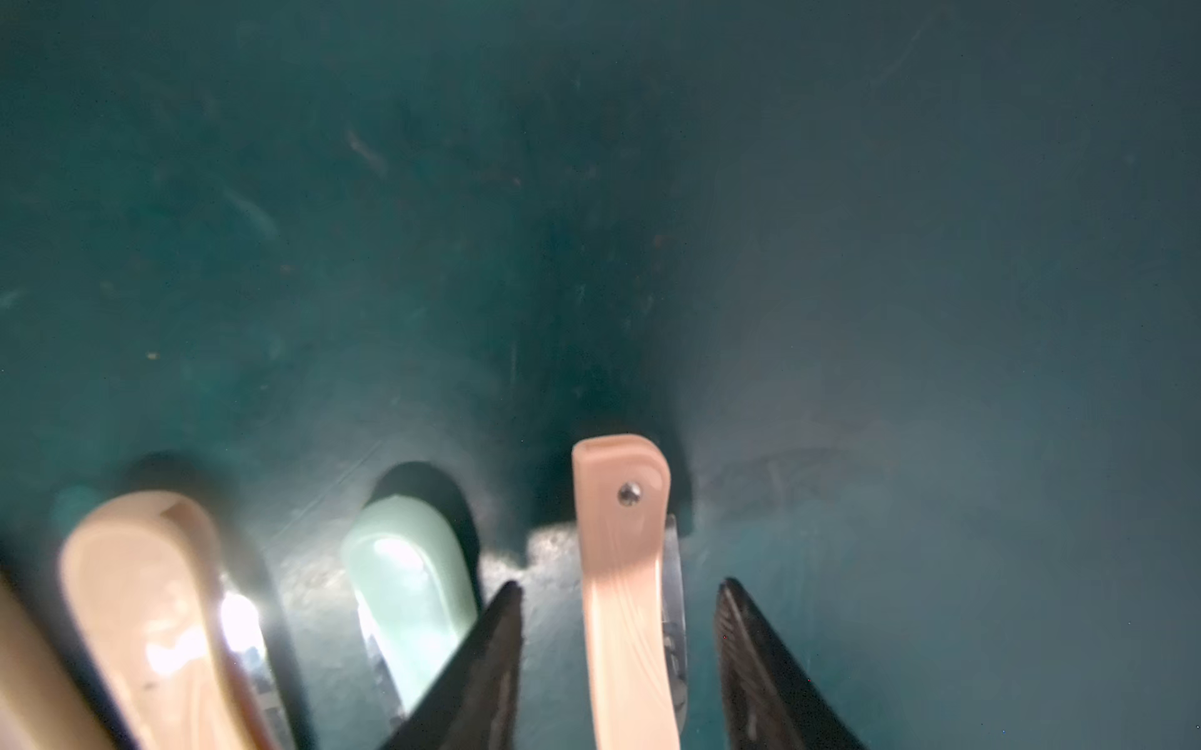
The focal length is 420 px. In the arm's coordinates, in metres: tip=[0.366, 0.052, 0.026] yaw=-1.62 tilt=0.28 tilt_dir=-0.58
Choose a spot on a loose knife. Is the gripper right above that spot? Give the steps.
Loose knife: at (621, 494)
Where the gripper would land: (604, 611)
Gap right in the image ~ 0.003 m
Gap up in the image ~ 0.026 m
Image right, in the arm's axes = (cos(yaw), sin(yaw)) = (cos(-1.62), sin(-1.62)) = (-0.049, -0.999)
Image up, in the arm's axes = (-sin(yaw), cos(yaw)) = (0.999, -0.049)
Move = gap right * image right + gap up * image up = 0.003 * (-0.049, -0.999) + 0.026 * (0.999, -0.049) = (0.026, -0.004) m
Goal = tip + move = (0.366, 0.052) + (0.026, -0.004) = (0.392, 0.048) m
Distance to move = sqrt(0.026**2 + (-0.004)**2) = 0.026 m
Lined up (within 0.02 m)? 0.026 >= 0.02, so no
